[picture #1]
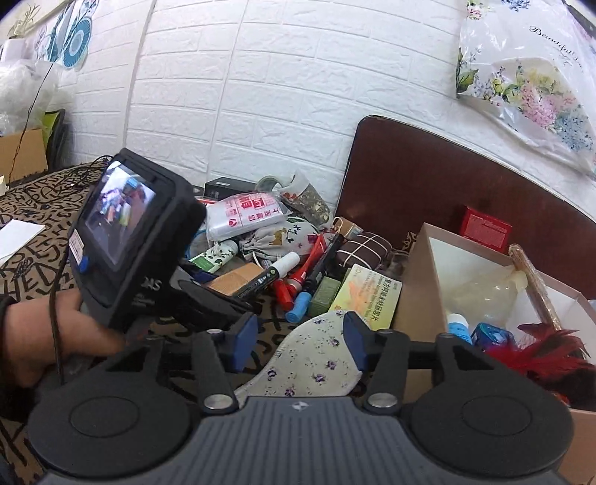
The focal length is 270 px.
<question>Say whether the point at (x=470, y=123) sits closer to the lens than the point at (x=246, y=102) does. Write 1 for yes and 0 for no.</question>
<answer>1</answer>
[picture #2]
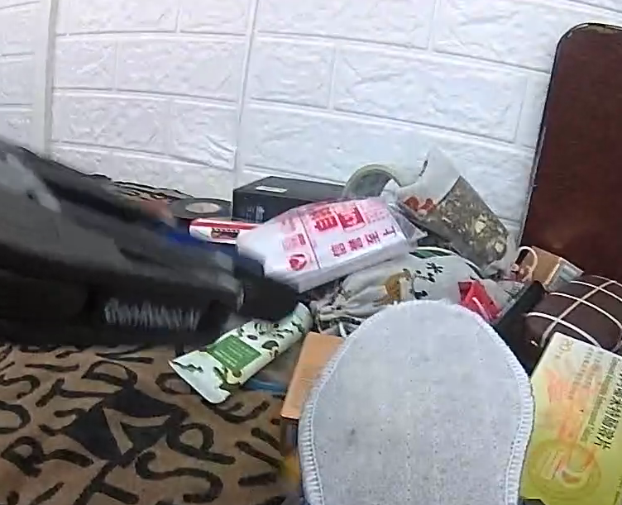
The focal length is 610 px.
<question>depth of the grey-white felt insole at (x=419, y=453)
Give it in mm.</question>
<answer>The z-distance from the camera to the grey-white felt insole at (x=419, y=453) is 131 millimetres.</answer>
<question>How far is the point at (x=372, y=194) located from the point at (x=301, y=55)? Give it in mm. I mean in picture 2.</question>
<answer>The direct distance between the point at (x=372, y=194) and the point at (x=301, y=55) works out to 170 millimetres.</answer>
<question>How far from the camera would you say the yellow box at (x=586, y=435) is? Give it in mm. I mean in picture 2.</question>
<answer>Relative to the camera, the yellow box at (x=586, y=435) sits at a depth of 233 millimetres.</answer>
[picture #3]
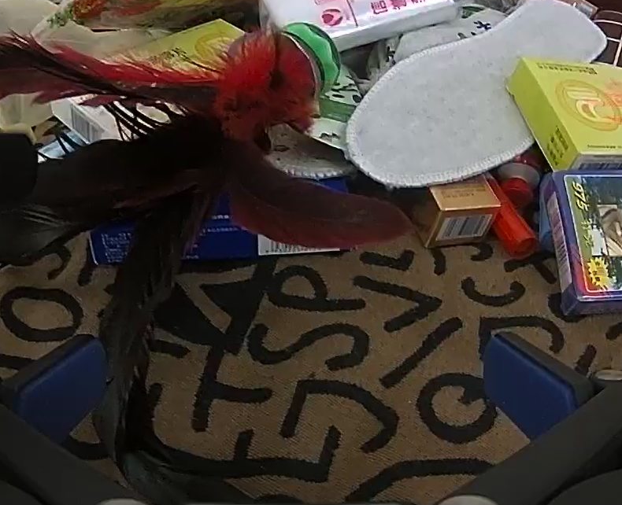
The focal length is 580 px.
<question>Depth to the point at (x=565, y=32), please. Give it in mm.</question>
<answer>Seen from the camera, the point at (x=565, y=32) lies at a depth of 284 millimetres.</answer>
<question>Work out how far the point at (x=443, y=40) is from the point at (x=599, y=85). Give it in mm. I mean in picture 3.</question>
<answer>The real-world distance between the point at (x=443, y=40) and the point at (x=599, y=85) is approximately 79 millimetres.</answer>
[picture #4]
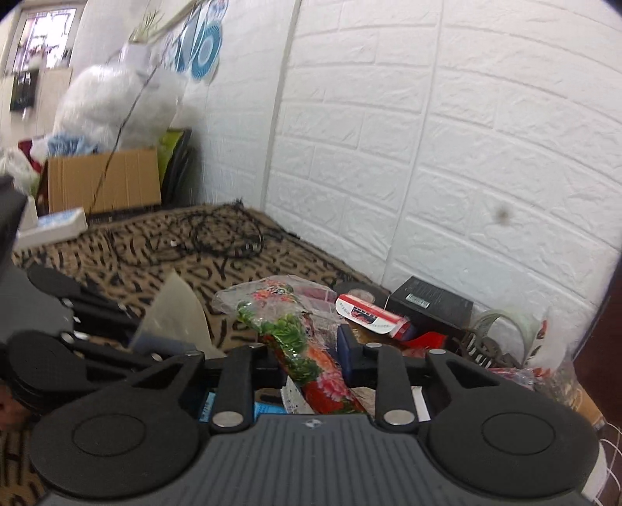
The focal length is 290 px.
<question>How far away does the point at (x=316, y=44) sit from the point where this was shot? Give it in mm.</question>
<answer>Relative to the camera, the point at (x=316, y=44) sits at a depth of 398 millimetres.</answer>
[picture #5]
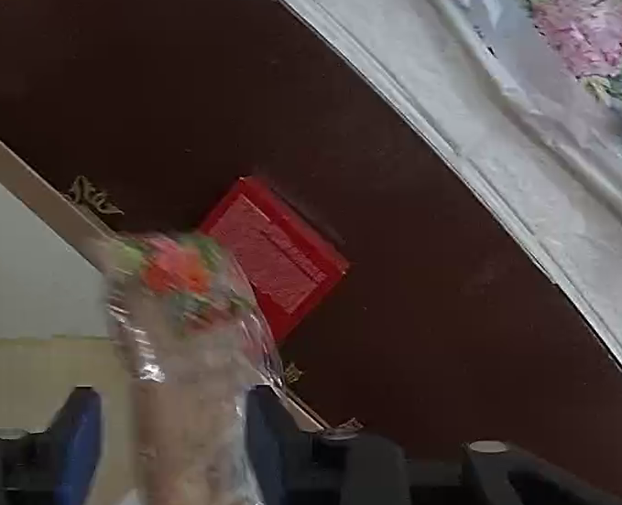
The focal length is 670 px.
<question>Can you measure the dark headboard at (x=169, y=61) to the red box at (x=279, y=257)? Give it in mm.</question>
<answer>The direct distance between the dark headboard at (x=169, y=61) and the red box at (x=279, y=257) works out to 152 millimetres.</answer>
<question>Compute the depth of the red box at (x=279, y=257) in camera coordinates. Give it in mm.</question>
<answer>Along the camera's viewing axis, the red box at (x=279, y=257) is 441 millimetres out.</answer>
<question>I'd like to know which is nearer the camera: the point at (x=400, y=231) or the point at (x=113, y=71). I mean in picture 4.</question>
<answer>When the point at (x=400, y=231) and the point at (x=113, y=71) are compared by distance to the camera, the closer is the point at (x=400, y=231).</answer>
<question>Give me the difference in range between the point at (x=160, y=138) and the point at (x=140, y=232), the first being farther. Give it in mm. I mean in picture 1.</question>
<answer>The depth gap between the point at (x=140, y=232) and the farther point at (x=160, y=138) is 452 millimetres.</answer>
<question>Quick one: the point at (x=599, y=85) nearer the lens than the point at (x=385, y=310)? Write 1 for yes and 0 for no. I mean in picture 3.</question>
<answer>0</answer>
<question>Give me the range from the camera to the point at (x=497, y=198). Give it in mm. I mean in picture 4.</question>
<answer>The camera is separated from the point at (x=497, y=198) by 280 millimetres.</answer>
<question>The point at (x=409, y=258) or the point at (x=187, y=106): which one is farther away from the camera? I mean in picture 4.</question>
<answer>Ranking the point at (x=409, y=258) and the point at (x=187, y=106) by depth, the farther comes out as the point at (x=187, y=106).</answer>
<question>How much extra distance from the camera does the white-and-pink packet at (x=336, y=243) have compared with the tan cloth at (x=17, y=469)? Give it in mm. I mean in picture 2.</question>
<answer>From the camera, the white-and-pink packet at (x=336, y=243) is more distant than the tan cloth at (x=17, y=469) by 121 millimetres.</answer>
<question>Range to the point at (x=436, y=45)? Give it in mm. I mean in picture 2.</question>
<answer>The estimated depth of the point at (x=436, y=45) from the camera is 521 millimetres.</answer>
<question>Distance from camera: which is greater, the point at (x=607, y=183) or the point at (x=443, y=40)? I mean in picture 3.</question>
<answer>Comparing the point at (x=443, y=40) and the point at (x=607, y=183), the more distant object is the point at (x=443, y=40).</answer>
